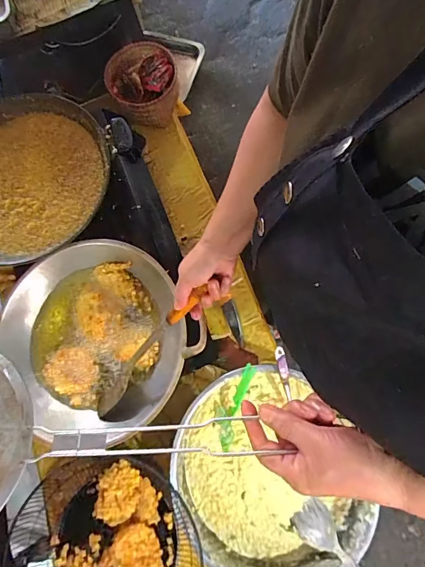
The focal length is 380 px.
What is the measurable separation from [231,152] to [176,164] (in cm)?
41.5

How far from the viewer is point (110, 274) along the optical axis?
2.643ft

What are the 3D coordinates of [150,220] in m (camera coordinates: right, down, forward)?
(-0.152, -0.157, 0.903)

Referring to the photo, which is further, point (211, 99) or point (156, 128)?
point (211, 99)

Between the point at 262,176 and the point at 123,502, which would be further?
the point at 123,502

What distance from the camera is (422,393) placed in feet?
0.775

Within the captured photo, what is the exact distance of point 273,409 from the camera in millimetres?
388

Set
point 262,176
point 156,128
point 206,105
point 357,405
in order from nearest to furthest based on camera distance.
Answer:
point 357,405 < point 262,176 < point 156,128 < point 206,105

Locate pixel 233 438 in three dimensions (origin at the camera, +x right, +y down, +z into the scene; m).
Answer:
(0.041, 0.314, 0.870)

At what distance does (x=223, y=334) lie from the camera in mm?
957

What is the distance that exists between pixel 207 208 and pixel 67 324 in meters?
0.449

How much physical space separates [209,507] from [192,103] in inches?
48.68

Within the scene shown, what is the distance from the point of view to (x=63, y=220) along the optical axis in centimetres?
81.1

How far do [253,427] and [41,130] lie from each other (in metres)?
0.798

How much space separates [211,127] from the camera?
134.6 centimetres

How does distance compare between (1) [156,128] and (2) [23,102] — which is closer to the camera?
(2) [23,102]

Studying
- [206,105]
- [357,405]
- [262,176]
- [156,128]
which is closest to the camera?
[357,405]

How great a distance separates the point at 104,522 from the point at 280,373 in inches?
16.44

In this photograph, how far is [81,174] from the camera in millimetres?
821

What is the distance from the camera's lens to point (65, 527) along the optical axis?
0.800 metres

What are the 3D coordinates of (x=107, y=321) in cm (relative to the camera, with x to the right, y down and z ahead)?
(-21.8, 7.1, 79.7)

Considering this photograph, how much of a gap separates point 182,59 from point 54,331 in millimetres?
1140

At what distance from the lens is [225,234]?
0.496 m
